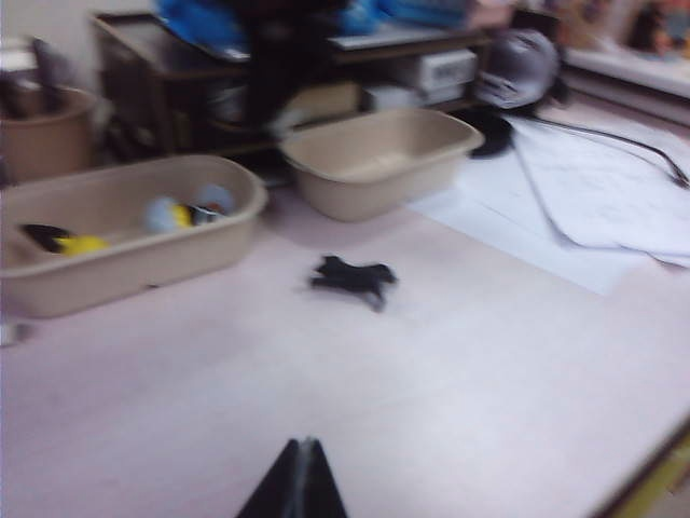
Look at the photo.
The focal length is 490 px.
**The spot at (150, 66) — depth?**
Approx. 0.355 m.

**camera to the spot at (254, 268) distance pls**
Approx. 0.357 m.

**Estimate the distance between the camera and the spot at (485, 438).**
Approx. 0.248 m.

